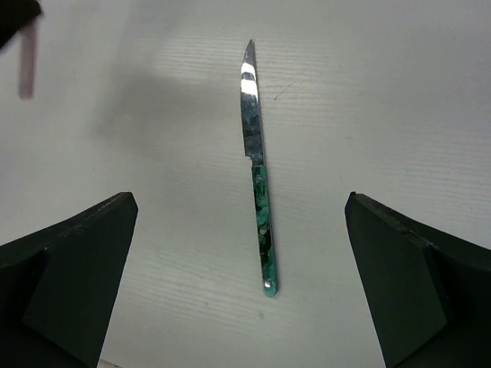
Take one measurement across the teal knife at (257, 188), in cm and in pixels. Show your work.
True span ≈ 22.7 cm
Endpoints: (245, 49), (268, 296)
Span in the image = √((268 − 245)² + (296 − 49)²) = 248 px
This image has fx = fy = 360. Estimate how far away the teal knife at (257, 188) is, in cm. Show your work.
Depth = focal length × true span / span in the image = 360 × 22.7 / 248 = 33.0 cm
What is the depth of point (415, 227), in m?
0.099
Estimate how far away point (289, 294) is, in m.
0.305
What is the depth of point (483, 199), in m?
0.263
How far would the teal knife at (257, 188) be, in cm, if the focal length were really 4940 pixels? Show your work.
Depth = focal length × true span / span in the image = 4940 × 22.7 / 248 = 452.2 cm
